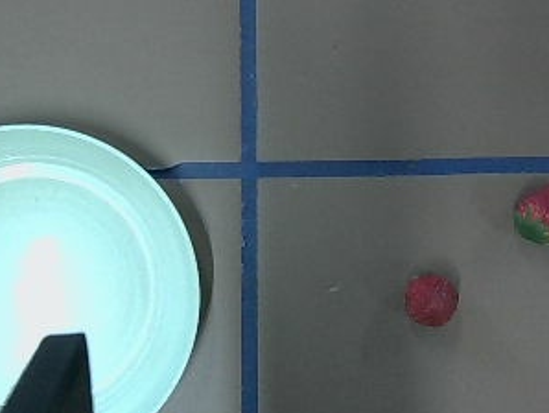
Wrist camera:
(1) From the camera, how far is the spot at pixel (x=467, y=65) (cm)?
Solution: The camera is 51 centimetres from the spot at pixel (x=467, y=65).
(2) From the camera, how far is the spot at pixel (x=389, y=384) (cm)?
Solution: The camera is 53 centimetres from the spot at pixel (x=389, y=384).
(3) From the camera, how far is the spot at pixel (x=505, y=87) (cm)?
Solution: The camera is 52 centimetres from the spot at pixel (x=505, y=87).
